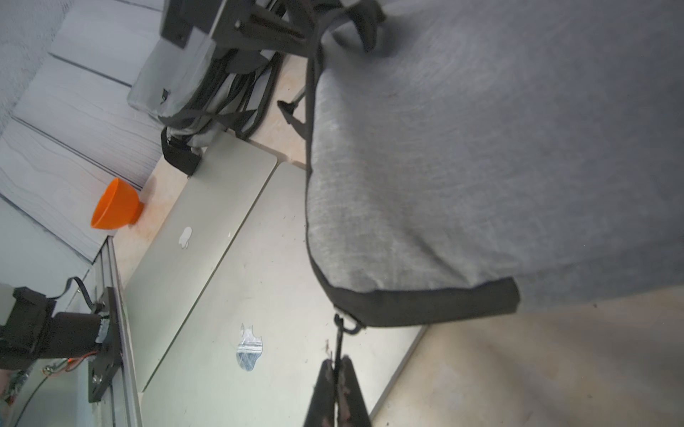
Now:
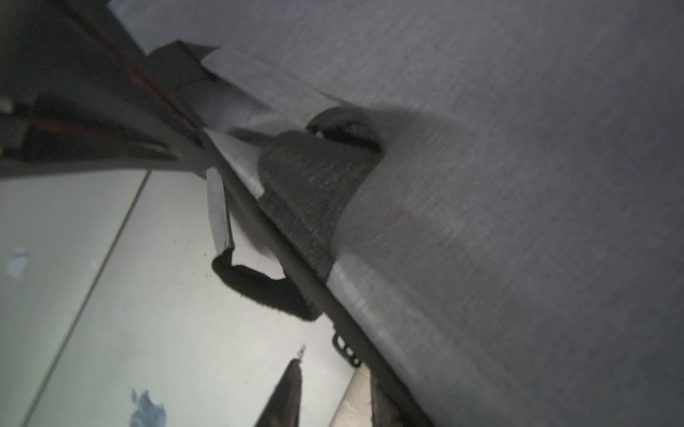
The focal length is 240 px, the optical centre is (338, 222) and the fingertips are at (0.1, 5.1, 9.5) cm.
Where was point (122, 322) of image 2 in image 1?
[241, 274]
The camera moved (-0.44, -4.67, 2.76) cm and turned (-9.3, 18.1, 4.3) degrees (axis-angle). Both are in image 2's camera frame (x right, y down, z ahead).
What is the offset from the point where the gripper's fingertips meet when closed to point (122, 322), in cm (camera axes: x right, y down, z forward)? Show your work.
Same point in image 1: (241, 274)
Lens distortion: small
Without the rotation = (241, 274) rotated by (9.3, -18.1, -4.3) degrees = (144, 252)
Parallax in y = 252 - 322 = -70 px
Pixels from centre = 252 - 222 = 30 px
Depth = (focal length * move down - pixels from centre * move ahead) / parallax = (240 * (-4.67) - 30 * 2.76) / (-70) = (-1120.8 - 82.8) / (-70) = -1203.6 / (-70) = 17.2 cm
Right of the camera: about -15.6 cm
Down from the camera: about 6.7 cm
From the fingertips = (right, down, depth) - fingertips = (-15.6, 6.7, 17.2) - (0.1, 5.1, 9.5) = (-15.7, 1.6, 7.7) cm
Between the fingers? no
